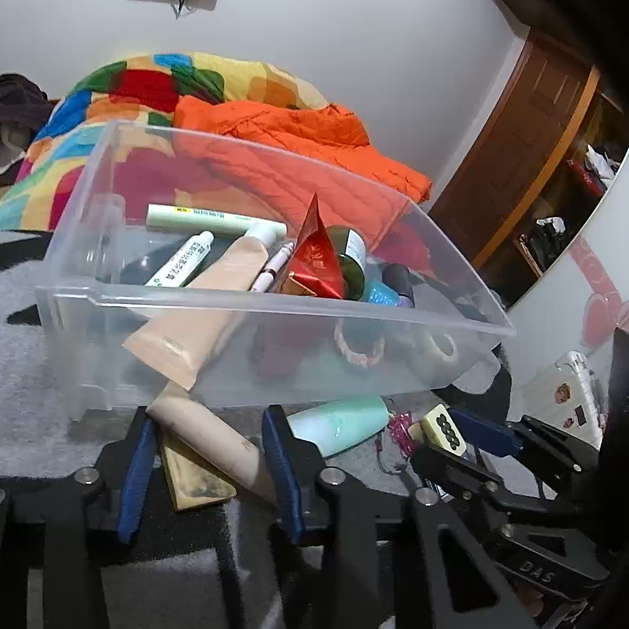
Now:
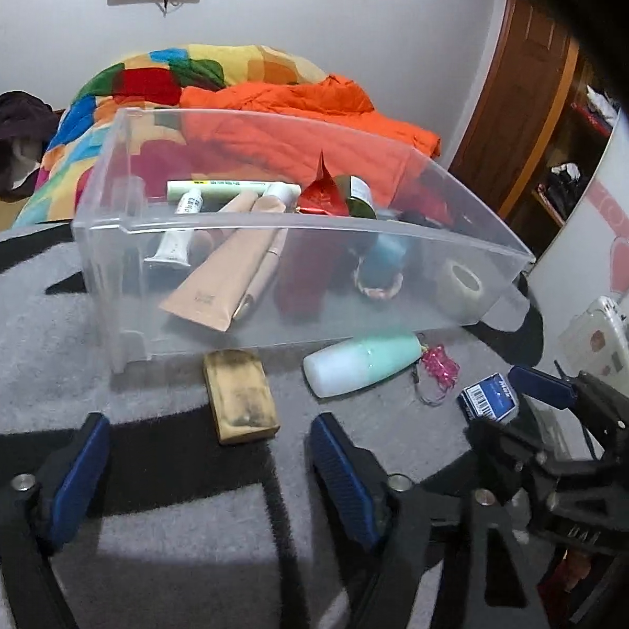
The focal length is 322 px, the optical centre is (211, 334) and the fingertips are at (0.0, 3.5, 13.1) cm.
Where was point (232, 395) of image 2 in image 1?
[189, 466]
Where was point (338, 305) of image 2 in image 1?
[313, 368]
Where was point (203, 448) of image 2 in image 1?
[159, 513]
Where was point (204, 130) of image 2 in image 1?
[195, 145]
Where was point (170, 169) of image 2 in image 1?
[155, 179]
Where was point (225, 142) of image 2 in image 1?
[215, 161]
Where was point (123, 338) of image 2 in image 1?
[83, 390]
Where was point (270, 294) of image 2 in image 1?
[243, 350]
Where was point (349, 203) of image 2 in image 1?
[340, 261]
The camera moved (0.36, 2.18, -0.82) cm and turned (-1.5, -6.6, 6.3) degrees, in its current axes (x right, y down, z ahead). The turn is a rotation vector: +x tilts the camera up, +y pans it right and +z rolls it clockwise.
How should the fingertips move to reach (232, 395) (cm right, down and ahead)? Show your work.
Same point in image 1: (189, 466)
Lens distortion: too large to triangulate
Depth by eye ≈ 12.4 cm
Right of the camera = (x − centre x) × depth / focal length = (232 − 211) × 12.4 / 322 = 0.8 cm
Down from the camera = (y − centre y) × depth / focal length = (395 − 334) × 12.4 / 322 = 2.3 cm
From the fingertips = (right, down, depth) − fingertips = (0.8, 2.3, 12.4) − (0.0, 3.5, 13.1) = (0.8, -1.2, -0.7) cm
Would closing now pinch that exact spot? maybe
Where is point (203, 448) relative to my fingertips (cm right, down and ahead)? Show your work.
Same point in image 1: (159, 513)
Lens distortion: too large to triangulate
Depth by eye ≈ 12.1 cm
Right of the camera ≈ -0.3 cm
Down from the camera ≈ 4.5 cm
From the fingertips = (right, down, depth) − fingertips = (-0.3, 4.5, 12.1) − (0.0, 3.5, 13.1) = (-0.3, 1.0, -1.0) cm
Would closing now pinch that exact spot? yes
